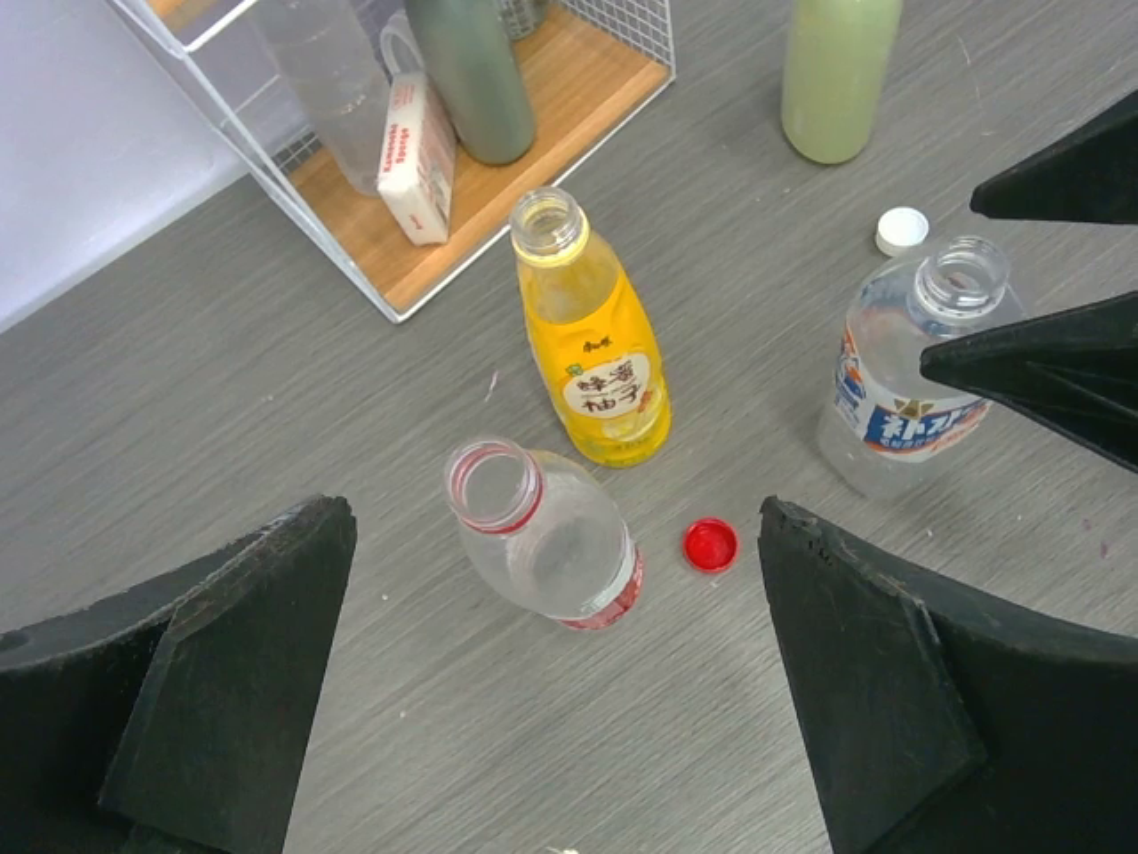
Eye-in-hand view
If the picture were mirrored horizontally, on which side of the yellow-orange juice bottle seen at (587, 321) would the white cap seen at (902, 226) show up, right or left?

left

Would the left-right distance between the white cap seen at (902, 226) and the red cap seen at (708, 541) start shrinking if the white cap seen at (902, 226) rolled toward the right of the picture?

no

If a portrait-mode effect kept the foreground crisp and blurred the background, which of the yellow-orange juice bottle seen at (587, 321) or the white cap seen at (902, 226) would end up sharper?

the yellow-orange juice bottle

